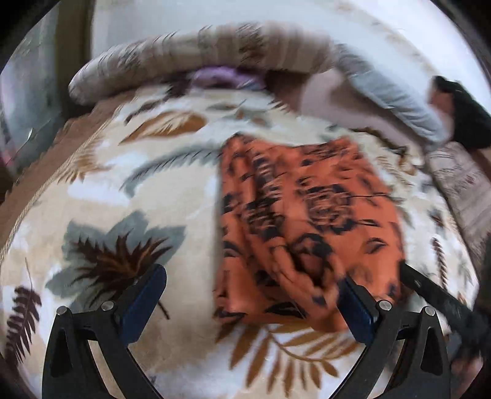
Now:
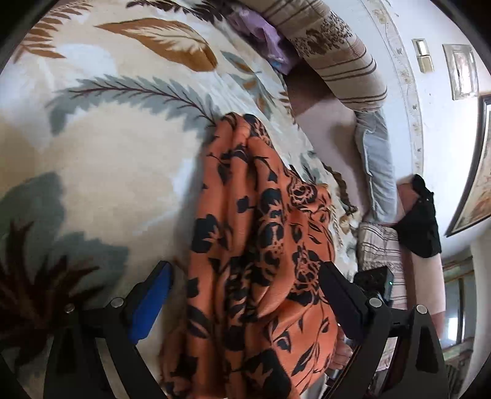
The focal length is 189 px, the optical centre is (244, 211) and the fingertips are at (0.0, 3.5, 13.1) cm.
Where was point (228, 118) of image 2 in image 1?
[225, 144]
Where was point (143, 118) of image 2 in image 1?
[175, 171]
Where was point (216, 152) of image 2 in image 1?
[226, 165]
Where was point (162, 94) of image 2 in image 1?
[181, 155]
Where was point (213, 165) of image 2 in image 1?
[225, 171]
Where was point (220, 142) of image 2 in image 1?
[226, 158]
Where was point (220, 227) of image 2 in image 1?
[235, 196]
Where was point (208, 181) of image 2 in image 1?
[224, 179]
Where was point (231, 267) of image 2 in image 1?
[248, 210]
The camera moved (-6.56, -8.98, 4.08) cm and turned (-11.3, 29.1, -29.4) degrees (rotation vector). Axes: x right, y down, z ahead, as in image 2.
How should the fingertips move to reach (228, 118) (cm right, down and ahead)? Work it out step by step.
Match in image 1: (225, 144)
Lens distortion: small
Without the rotation = (225, 144) rotated by (11.3, -29.1, 29.4) degrees = (170, 55)
Shift in y = 55 - 118 = -63 px
Pixels from centre = 55 - 211 = -156 px
Depth = (focal length * move down - pixels from centre * move ahead) / shift = (189 * (-8.98) - (-156) * 4.08) / (-63) = (-1697.22 - (-636.48)) / (-63) = -1060.74 / (-63) = 16.8 cm
Right of the camera ≈ -1.6 cm
Down from the camera ≈ -9.0 cm
From the fingertips = (right, down, depth) - fingertips = (-1.6, -9.0, 16.8) - (0.0, 3.5, 13.1) = (-1.6, -12.5, 3.7) cm
Is that point where the fingertips would close? no
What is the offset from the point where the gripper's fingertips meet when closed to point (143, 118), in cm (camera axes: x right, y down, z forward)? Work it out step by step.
Match in image 1: (175, 171)
Lens distortion: too large to triangulate
Estimated depth ≈ 11.4 cm
Right of the camera ≈ -7.6 cm
Down from the camera ≈ -7.0 cm
From the fingertips = (right, down, depth) - fingertips = (-7.6, -7.0, 11.4) - (0.0, 3.5, 13.1) = (-7.6, -10.5, -1.7) cm
Is that point where the fingertips would close? no
